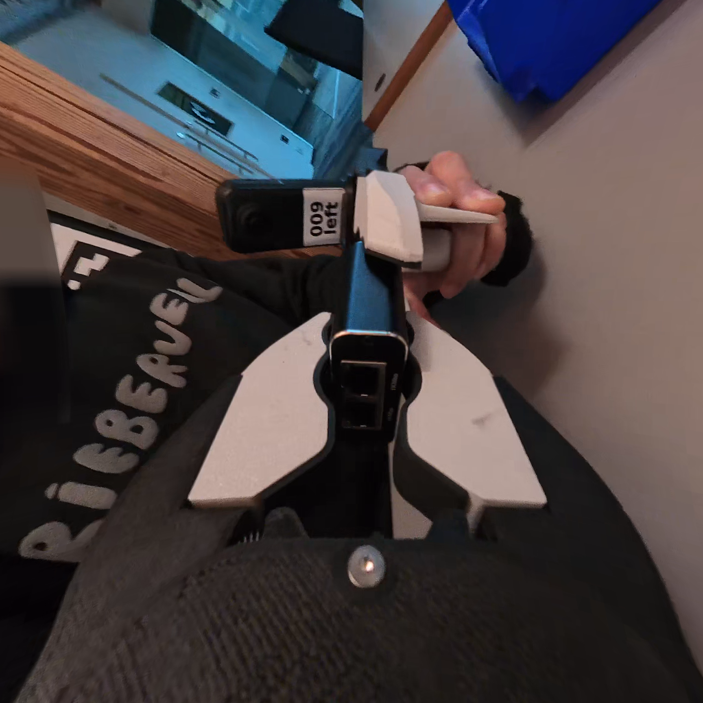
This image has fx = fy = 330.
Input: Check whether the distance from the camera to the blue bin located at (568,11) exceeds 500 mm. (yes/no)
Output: No
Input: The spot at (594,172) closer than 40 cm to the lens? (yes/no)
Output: Yes
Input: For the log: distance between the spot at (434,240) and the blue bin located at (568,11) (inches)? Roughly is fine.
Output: About 8 in
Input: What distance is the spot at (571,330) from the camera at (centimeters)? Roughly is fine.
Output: About 19 cm
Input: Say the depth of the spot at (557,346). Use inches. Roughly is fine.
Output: About 8 in
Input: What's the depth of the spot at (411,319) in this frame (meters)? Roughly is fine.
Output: About 0.12 m
